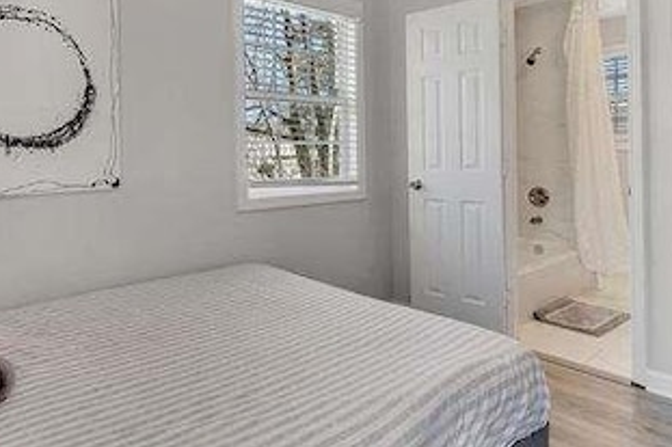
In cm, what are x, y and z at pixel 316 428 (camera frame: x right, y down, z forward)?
(-5, 43, 121)

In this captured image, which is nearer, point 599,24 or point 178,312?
point 178,312

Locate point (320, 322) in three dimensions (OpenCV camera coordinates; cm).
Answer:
(-6, 32, 185)

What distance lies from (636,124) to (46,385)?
8.72 ft

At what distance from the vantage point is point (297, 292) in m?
2.20

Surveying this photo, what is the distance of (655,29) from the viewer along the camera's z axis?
2484mm

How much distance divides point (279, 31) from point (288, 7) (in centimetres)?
16

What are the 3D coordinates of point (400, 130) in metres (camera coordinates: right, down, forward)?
(0.43, -0.66, 3.65)

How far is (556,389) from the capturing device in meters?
2.77

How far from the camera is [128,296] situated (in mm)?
2179

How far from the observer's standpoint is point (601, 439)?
233cm

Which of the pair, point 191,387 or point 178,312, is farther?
point 178,312

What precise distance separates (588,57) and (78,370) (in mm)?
3966

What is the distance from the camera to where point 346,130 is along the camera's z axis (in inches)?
139

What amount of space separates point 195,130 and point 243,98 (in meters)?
0.34

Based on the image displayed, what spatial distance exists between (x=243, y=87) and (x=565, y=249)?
2.85m

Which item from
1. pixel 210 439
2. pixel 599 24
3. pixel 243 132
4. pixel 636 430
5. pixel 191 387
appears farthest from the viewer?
pixel 599 24

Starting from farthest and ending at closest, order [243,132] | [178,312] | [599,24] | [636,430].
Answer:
1. [599,24]
2. [243,132]
3. [636,430]
4. [178,312]

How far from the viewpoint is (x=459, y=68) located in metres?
3.21

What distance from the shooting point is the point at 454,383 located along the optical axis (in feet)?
4.68

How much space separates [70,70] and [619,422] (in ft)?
9.04

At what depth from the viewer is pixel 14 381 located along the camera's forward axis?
141 centimetres
